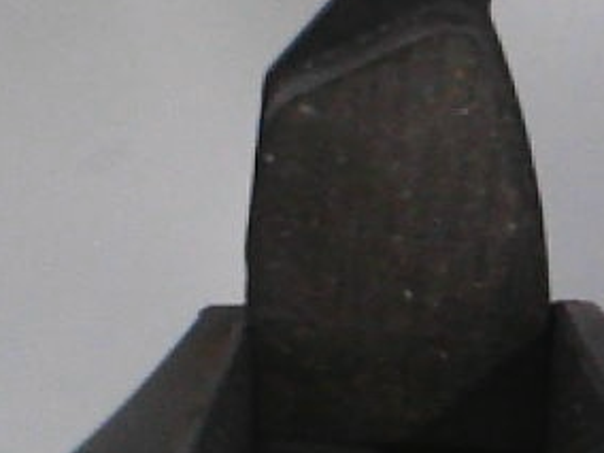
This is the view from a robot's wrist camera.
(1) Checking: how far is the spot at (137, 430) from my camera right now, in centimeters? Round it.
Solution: 10 cm
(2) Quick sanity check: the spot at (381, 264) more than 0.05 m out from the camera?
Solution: yes
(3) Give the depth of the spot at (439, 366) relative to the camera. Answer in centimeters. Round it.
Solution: 12 cm
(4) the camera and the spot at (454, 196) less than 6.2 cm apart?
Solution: no
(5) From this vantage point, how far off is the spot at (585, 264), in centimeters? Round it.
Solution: 154 cm
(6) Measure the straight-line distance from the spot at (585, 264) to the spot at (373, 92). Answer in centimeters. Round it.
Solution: 148 cm
